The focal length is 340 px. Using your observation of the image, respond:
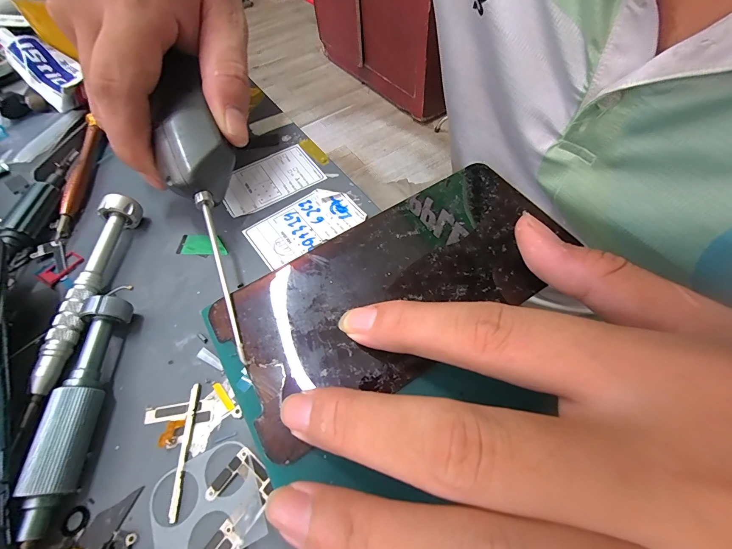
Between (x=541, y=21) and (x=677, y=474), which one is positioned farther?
(x=541, y=21)

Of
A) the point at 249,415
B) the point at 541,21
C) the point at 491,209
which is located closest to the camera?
the point at 249,415

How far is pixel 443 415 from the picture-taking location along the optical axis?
7.9 cm

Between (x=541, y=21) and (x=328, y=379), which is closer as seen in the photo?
(x=328, y=379)

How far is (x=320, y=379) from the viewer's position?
123mm

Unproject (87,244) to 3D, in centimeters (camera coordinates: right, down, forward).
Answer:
(-15.5, -1.7, 18.7)

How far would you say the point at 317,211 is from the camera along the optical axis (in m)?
0.191

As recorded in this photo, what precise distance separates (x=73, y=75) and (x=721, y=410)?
41.5 cm

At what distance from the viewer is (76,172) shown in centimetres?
20.4

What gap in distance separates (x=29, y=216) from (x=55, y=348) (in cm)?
8.6

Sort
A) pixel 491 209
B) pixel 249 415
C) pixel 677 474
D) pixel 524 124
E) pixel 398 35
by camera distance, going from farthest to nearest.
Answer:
1. pixel 398 35
2. pixel 524 124
3. pixel 491 209
4. pixel 249 415
5. pixel 677 474

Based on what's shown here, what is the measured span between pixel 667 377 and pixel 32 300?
0.249 m

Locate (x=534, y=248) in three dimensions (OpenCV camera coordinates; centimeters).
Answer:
(6.3, -1.0, 12.6)

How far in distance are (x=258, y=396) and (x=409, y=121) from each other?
1.444 m

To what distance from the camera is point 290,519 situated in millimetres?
85

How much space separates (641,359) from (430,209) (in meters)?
0.101

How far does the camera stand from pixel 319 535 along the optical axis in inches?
3.09

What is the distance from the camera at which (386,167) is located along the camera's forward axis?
4.111 feet

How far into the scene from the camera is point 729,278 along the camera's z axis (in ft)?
0.656

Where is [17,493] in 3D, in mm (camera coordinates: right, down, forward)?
(-112, 70, 108)

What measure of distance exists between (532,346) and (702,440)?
0.118 ft

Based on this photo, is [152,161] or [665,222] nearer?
[152,161]

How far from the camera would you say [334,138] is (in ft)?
4.475
